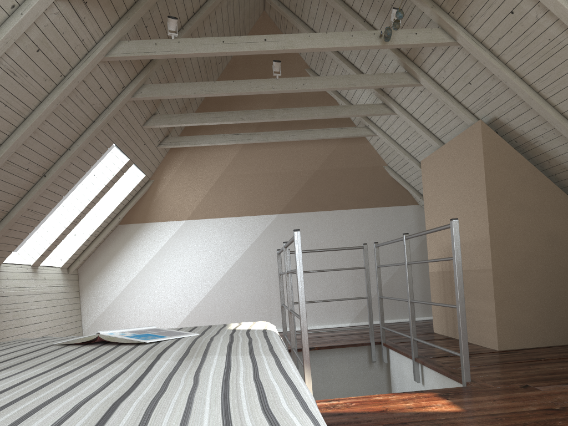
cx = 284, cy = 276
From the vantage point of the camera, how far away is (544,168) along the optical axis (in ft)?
10.9

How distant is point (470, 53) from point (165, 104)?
2315mm

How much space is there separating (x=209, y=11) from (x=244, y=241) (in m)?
2.49

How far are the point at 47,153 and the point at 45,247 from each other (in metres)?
1.32

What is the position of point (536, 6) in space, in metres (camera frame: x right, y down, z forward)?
(1.20, -1.28, 2.31)

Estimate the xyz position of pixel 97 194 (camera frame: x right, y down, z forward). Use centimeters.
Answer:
(-159, -69, 415)

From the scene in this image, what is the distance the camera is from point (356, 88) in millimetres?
3415

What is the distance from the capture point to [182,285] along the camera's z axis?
5.30m

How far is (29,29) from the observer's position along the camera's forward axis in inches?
84.3

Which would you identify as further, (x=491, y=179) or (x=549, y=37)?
(x=491, y=179)

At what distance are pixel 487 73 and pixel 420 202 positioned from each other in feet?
8.27

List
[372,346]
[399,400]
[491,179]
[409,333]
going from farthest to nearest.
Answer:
[409,333] → [372,346] → [491,179] → [399,400]

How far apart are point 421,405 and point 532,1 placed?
1.95m

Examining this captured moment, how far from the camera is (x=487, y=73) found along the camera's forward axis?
2.93m

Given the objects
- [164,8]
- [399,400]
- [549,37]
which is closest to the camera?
[399,400]

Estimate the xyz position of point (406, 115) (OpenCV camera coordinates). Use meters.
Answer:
(1.00, -1.30, 3.95)

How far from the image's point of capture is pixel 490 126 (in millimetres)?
3342

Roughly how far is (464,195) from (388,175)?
1.75 metres

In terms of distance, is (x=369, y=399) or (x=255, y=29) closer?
(x=369, y=399)

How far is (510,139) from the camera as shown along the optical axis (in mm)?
3316

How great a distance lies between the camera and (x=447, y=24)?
2.75 metres

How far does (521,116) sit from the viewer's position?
304 cm
